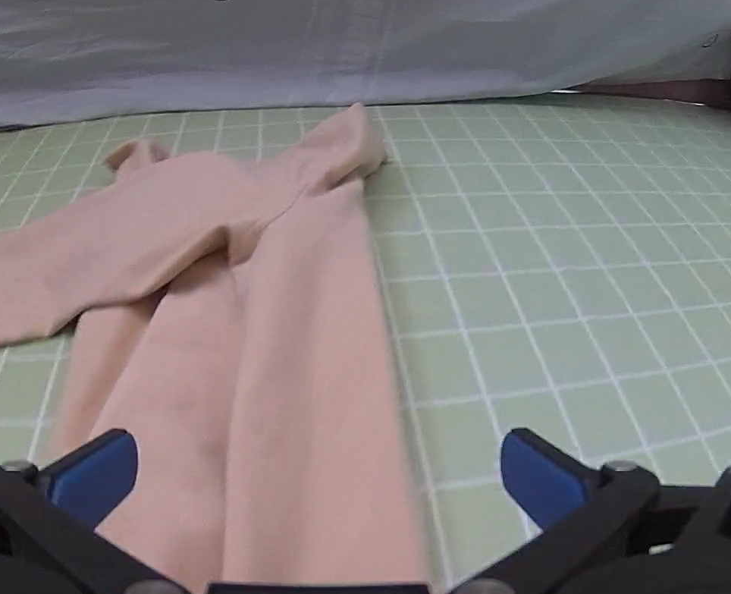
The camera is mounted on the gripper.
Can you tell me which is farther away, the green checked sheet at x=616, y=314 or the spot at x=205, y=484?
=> The green checked sheet at x=616, y=314.
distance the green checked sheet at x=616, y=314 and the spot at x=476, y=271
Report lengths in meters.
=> 0.094 meters.
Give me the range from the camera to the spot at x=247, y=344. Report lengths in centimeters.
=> 27.0 centimeters.
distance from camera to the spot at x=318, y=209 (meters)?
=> 0.333 meters.
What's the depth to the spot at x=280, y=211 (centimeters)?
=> 32.8 centimeters.
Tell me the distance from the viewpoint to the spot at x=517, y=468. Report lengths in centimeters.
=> 12.1 centimeters.
